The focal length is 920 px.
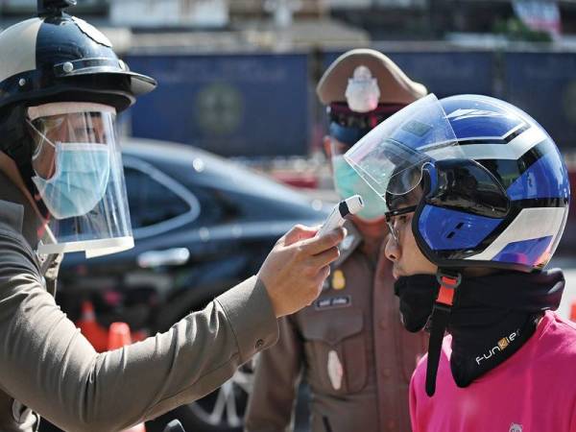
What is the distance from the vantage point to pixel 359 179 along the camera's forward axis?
2936 mm

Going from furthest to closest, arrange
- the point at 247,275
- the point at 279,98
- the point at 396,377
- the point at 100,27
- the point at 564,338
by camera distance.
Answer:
the point at 100,27
the point at 279,98
the point at 247,275
the point at 396,377
the point at 564,338

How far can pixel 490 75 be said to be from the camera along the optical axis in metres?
14.6

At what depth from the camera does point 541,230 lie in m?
1.98

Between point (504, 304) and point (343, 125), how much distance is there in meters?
1.24

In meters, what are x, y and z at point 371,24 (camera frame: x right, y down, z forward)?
(3.50, -8.06, 38.69)

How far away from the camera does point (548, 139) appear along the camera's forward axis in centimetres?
202

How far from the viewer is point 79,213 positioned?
2.52 m

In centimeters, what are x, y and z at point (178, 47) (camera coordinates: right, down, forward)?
(-183, -281, 1533)

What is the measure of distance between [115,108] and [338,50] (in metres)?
12.2

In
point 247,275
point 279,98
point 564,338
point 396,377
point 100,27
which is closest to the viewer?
point 564,338

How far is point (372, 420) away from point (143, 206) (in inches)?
137

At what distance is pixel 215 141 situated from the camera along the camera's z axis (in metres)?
14.3

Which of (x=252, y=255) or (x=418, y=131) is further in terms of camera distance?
(x=252, y=255)

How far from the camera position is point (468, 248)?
1.99 m

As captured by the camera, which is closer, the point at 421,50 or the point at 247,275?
the point at 247,275

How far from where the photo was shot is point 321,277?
199 centimetres

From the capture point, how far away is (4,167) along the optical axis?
94.3 inches

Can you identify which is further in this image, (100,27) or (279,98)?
(100,27)

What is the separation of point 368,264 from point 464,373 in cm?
95

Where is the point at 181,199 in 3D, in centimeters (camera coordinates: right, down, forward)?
(-70, -11, 604)

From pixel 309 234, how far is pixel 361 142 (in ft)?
0.96

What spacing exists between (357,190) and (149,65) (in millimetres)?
11250
